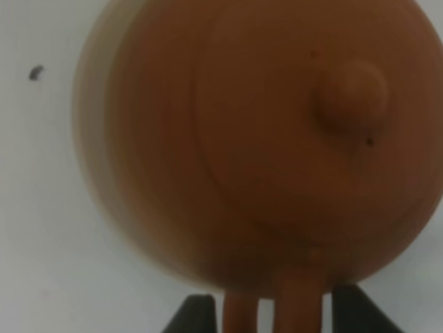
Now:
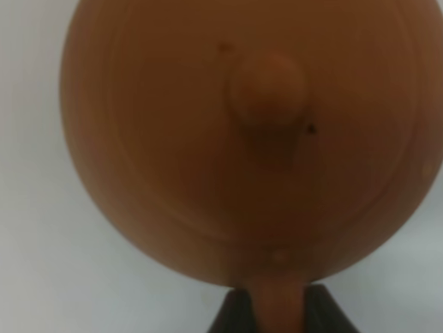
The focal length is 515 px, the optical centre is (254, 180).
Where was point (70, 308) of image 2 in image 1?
[50, 318]
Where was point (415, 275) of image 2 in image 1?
[422, 260]
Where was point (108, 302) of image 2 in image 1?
[91, 309]
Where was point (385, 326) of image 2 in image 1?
[398, 319]
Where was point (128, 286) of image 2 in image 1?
[111, 289]
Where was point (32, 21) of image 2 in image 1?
out of view
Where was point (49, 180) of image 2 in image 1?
[18, 178]
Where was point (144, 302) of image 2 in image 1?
[131, 307]
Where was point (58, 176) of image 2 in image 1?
[28, 173]
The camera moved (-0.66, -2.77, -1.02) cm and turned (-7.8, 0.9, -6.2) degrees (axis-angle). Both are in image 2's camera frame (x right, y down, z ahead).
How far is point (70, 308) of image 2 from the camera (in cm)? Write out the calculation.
Same point in image 1: (50, 318)
Lens distortion: small
Corrected for the turn = (50, 318) rotated by (7.8, -0.9, 6.2) degrees = (36, 223)
Shift in y = 223 - 308 = -85 px
Pixels from centre = 223 - 180 = 43 px
Depth = (focal length · move down - pixels from centre · move ahead) / shift = (515 · (-2.77) - 43 · (-1.02)) / (-85) = (-1426.55 - (-43.86)) / (-85) = -1382.69 / (-85) = 16.3 cm
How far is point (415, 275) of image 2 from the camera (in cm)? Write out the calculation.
Same point in image 1: (422, 260)
Lens distortion: small
Corrected for the turn = (422, 260) rotated by (7.8, -0.9, 6.2) degrees = (405, 206)
Shift in y = 206 - 275 = -69 px
Pixels from centre = 206 - 180 = 26 px
Depth = (focal length · move down - pixels from centre · move ahead) / shift = (515 · (-2.77) - 26 · (-1.02)) / (-69) = (-1426.55 - (-26.52)) / (-69) = -1400.03 / (-69) = 20.3 cm
